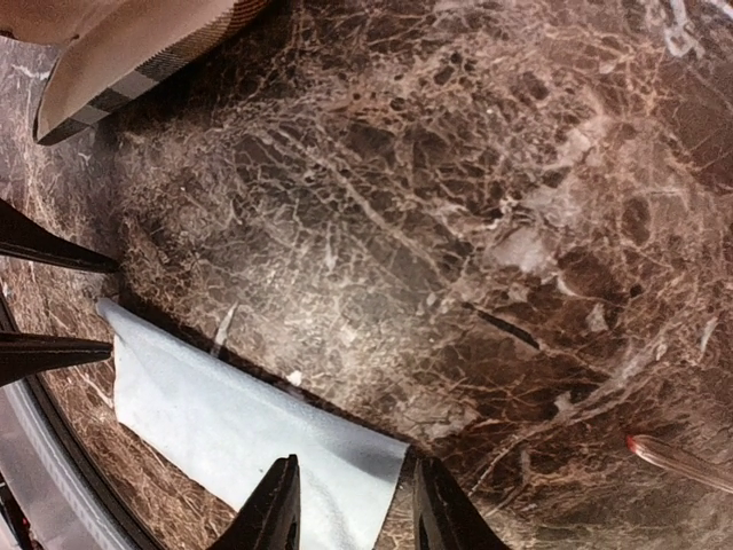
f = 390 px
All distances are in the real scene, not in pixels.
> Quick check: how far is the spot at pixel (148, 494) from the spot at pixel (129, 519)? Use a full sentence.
A straight line from the spot at pixel (148, 494) to the spot at pixel (129, 519) would be 5.7cm long.
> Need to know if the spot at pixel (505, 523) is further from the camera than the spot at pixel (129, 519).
No.
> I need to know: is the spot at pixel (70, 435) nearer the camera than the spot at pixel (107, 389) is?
No.
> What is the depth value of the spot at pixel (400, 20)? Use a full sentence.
The spot at pixel (400, 20) appears at a camera distance of 9.0cm.
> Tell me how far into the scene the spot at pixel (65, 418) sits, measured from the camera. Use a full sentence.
In camera coordinates, the spot at pixel (65, 418) has a depth of 21.4cm.
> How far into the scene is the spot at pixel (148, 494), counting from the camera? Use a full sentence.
The z-distance from the camera to the spot at pixel (148, 494) is 17.5cm.
